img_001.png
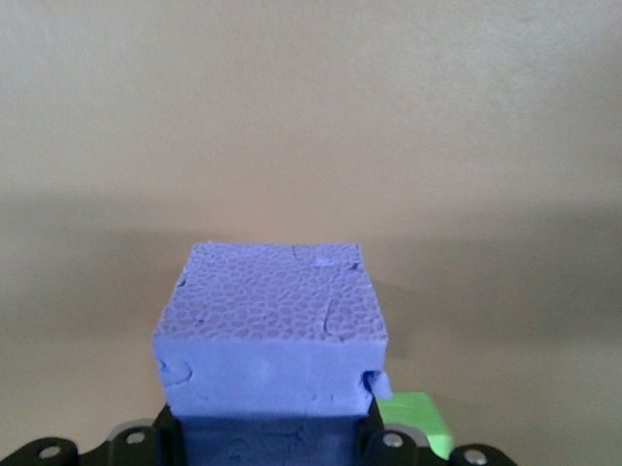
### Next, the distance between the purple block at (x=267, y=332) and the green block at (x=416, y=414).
~10.7 inches

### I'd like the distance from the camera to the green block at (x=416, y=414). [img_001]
~13.5 inches

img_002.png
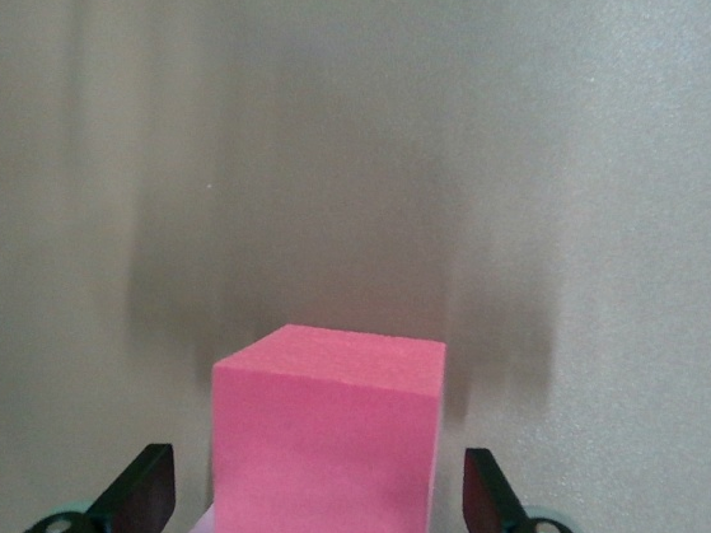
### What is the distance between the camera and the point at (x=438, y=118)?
~6.7 inches

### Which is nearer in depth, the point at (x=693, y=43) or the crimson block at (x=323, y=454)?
the crimson block at (x=323, y=454)

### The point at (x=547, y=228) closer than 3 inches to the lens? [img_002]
no

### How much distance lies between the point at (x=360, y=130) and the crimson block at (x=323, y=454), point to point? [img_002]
~4.4 inches

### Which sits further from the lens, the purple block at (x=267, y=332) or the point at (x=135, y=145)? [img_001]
the point at (x=135, y=145)

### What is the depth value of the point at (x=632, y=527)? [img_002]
~6.3 inches

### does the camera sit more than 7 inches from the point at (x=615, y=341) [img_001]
yes

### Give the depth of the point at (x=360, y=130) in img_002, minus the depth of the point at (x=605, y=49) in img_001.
-5.5 inches

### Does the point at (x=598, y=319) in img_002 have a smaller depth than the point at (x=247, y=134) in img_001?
yes

